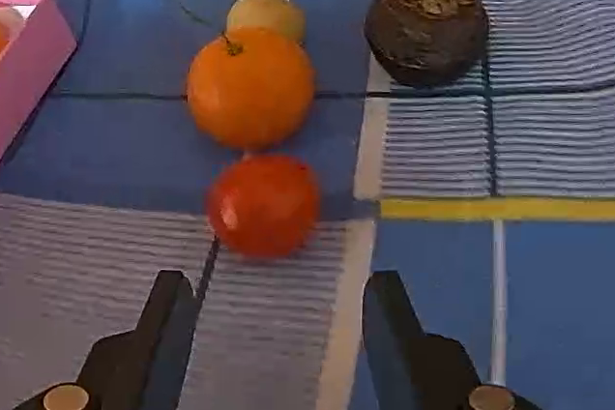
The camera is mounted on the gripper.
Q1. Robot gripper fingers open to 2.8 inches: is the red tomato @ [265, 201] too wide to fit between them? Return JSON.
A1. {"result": false}

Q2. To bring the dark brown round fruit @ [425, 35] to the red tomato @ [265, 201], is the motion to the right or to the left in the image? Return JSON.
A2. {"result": "left"}

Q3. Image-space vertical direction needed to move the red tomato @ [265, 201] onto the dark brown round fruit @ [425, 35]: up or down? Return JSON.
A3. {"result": "up"}

